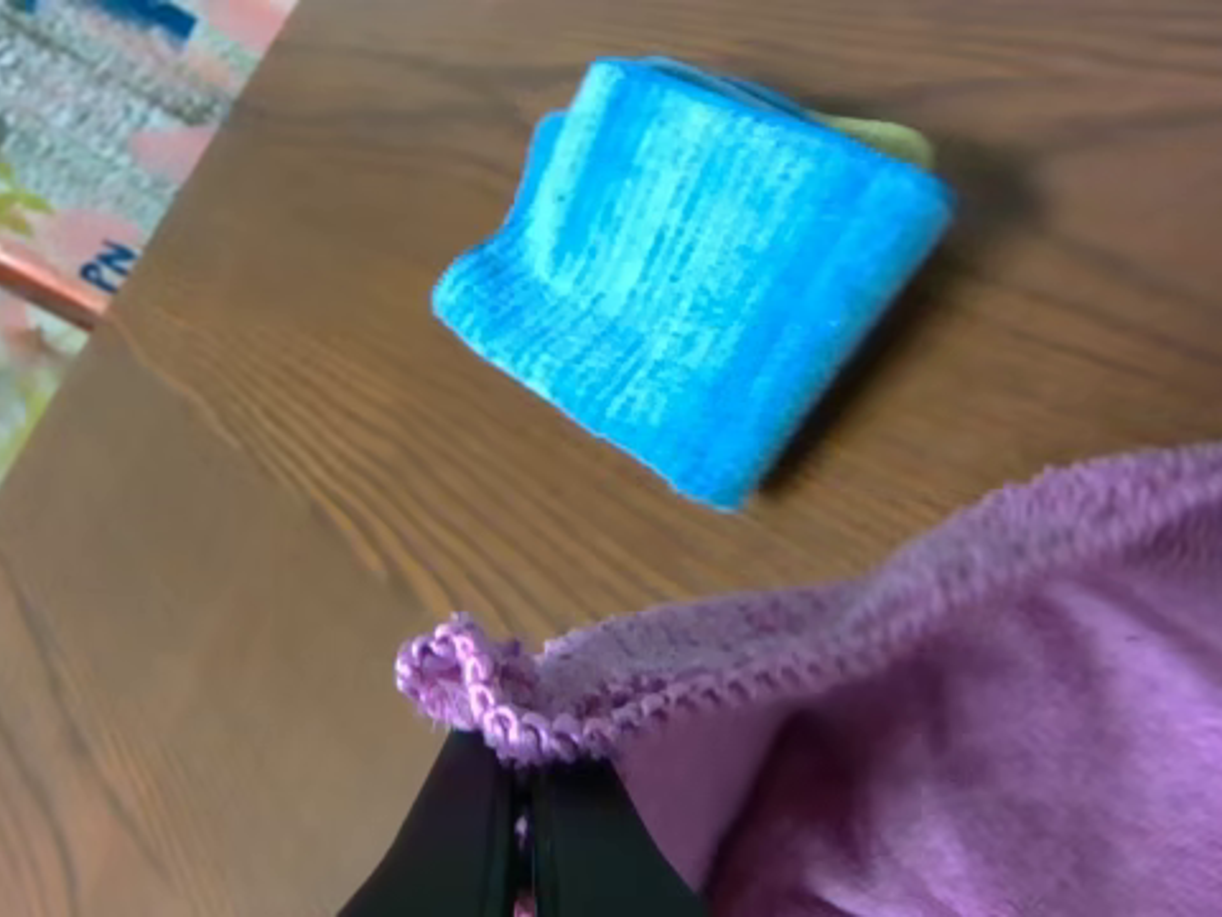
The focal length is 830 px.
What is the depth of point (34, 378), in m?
0.893
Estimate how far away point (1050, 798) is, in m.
0.190
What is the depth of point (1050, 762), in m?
0.190
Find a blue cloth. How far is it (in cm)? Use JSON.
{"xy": [703, 253], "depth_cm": 27.3}
